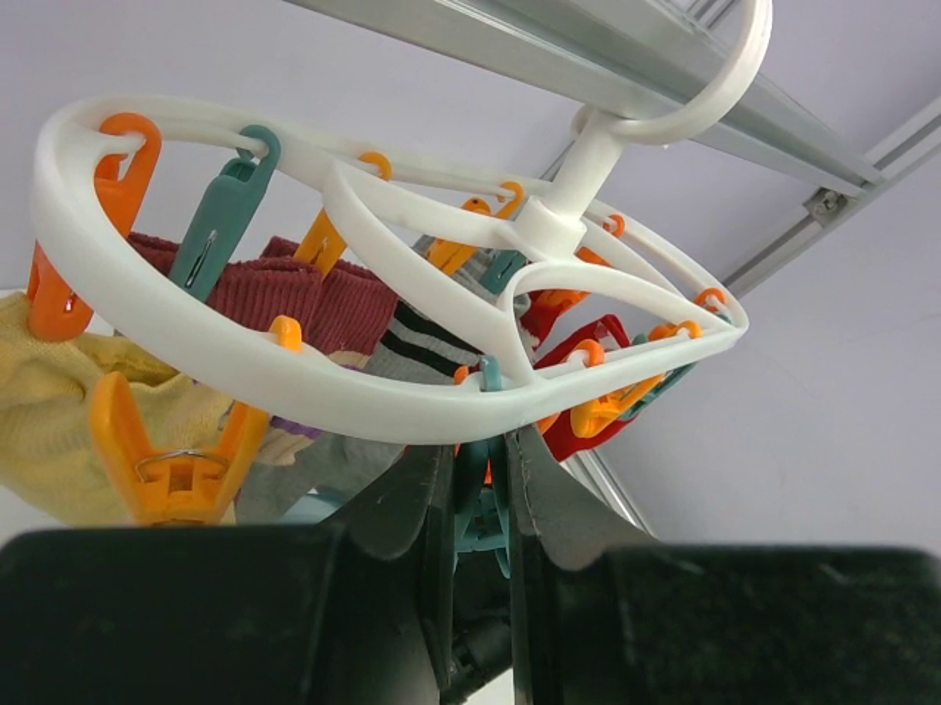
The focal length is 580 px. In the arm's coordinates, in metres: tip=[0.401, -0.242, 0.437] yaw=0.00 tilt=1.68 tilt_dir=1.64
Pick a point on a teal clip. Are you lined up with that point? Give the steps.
Teal clip: pixel (482, 522)
Going straight down, the gripper lands at: (481, 427)
Error right in the image: about 0.001 m
Error up in the image: about -0.028 m
Image right, in the arm's axes = (cos(yaw), sin(yaw)) = (cos(0.00), sin(0.00)) = (1.000, 0.000)
Image up, in the arm's axes = (-sin(yaw), cos(yaw)) = (0.000, 1.000)
Move = error right * image right + error up * image up = 0.001 * (1.000, 0.000) + (-0.028) * (0.000, 1.000) = (0.001, -0.028) m
New position = tip + move = (0.401, -0.242) + (0.001, -0.028) = (0.402, -0.270) m
Length of the move = sqrt(0.001^2 + (-0.028)^2) = 0.028 m
Lined up (within 0.02 m)? 0.028 >= 0.02, so no
